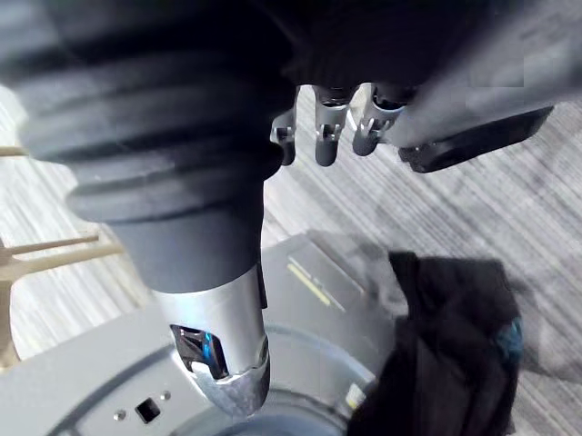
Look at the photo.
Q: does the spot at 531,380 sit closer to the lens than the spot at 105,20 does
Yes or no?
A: No
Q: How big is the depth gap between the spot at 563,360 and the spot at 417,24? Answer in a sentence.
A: Seen from the camera, the spot at 563,360 lies further off than the spot at 417,24 by about 14.1 in.
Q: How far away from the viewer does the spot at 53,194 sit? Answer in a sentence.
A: The spot at 53,194 is at a depth of 43.2 in.
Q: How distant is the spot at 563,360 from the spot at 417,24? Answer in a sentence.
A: Between the spot at 417,24 and the spot at 563,360, the distance is 23.5 in.
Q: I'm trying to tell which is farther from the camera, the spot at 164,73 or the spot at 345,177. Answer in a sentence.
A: Comparing the spot at 164,73 with the spot at 345,177, the object at greater depth is the spot at 345,177.
